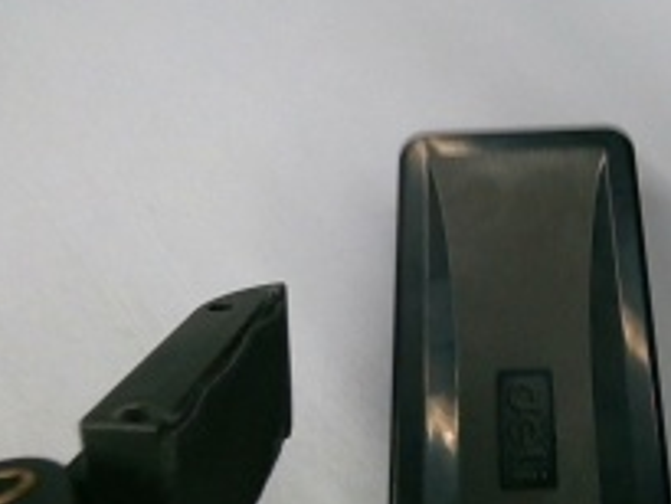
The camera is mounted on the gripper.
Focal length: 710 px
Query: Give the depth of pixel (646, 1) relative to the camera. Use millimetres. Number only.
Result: 187
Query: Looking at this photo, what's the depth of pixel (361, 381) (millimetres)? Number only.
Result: 162
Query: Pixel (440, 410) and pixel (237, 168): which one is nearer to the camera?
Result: pixel (440, 410)
